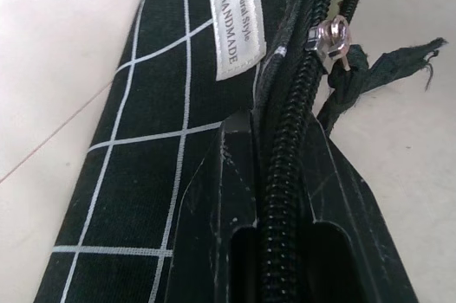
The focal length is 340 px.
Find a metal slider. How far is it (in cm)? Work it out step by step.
Pixel: (329, 39)
Endpoints: (325, 21), (331, 70)
Apparent span = √((331 - 325)² + (70 - 21)²) = 49 px
Actual span ≈ 1.1 cm
Depth = focal length · actual span / apparent span = 340 · 1.1 / 49 = 7.6 cm
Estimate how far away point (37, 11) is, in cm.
23.2
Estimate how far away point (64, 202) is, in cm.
13.9
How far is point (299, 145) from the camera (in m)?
0.068
